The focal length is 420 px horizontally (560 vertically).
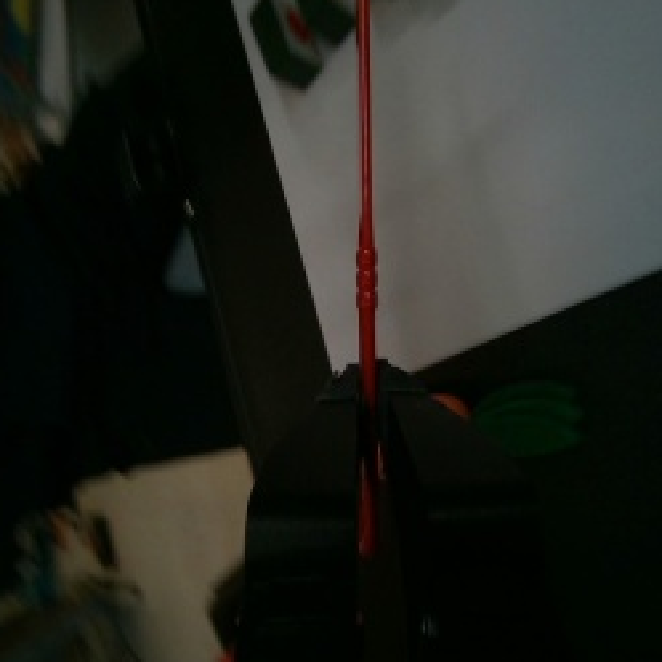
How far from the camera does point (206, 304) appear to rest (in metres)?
0.348

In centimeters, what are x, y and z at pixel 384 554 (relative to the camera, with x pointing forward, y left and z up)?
(28.0, -3.6, -11.3)

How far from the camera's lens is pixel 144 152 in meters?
0.333

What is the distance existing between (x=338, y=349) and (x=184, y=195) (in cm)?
16.8

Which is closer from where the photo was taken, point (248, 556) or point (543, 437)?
point (248, 556)

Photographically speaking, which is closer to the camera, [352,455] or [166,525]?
[352,455]

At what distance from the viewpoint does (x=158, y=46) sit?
0.336m

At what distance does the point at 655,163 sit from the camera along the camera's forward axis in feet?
0.596

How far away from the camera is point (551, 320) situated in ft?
0.693

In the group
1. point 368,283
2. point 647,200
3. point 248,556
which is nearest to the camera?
point 248,556

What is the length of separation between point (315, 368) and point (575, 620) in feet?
0.617

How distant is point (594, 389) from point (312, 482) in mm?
185

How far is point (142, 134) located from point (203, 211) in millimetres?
69

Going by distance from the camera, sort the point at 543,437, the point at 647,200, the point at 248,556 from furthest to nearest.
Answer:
the point at 543,437 → the point at 647,200 → the point at 248,556

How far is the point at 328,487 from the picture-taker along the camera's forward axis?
0.077 metres

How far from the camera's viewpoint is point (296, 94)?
0.898ft

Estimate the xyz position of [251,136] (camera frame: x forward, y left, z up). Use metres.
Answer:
(0.299, 0.057, 0.104)

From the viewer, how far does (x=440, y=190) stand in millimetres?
232

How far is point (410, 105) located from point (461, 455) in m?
0.192

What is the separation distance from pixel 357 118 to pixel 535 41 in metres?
0.100

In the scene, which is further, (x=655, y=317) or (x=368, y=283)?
(x=655, y=317)

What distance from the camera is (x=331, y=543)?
71 mm

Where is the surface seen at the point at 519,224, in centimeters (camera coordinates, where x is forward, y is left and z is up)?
(21.3, -9.8, 4.1)
